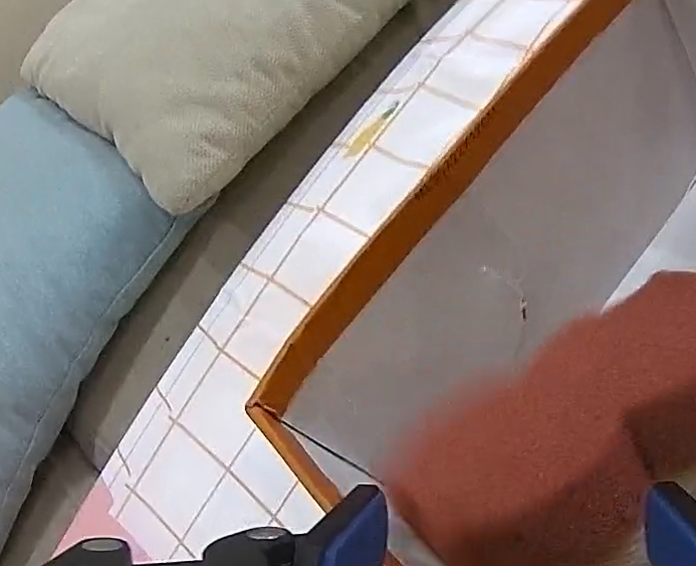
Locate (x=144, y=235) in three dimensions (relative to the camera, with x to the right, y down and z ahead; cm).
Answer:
(-14.3, -3.3, 50.8)

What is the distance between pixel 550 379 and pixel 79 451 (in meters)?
0.484

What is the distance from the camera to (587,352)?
0.158 m

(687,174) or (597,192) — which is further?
(687,174)

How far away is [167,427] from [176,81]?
225mm

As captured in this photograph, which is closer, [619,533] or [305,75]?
[619,533]

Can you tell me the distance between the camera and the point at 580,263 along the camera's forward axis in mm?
283

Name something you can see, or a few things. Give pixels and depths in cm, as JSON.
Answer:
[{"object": "brown sponge", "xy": [604, 424], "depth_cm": 14.2}, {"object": "orange-rimmed box", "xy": [452, 212], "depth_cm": 24.1}]

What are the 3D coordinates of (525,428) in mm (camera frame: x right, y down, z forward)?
(36, 30, 148)

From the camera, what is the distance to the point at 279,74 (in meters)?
0.486

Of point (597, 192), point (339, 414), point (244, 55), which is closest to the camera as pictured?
point (339, 414)

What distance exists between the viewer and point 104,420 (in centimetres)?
52.7

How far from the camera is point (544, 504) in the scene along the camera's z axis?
13.4 centimetres

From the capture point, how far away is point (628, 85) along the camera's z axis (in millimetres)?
261

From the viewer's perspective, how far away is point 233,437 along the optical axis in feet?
1.316

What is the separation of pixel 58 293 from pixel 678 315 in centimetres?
43.1

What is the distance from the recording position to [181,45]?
50.1 centimetres

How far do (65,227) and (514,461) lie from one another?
43.8 cm
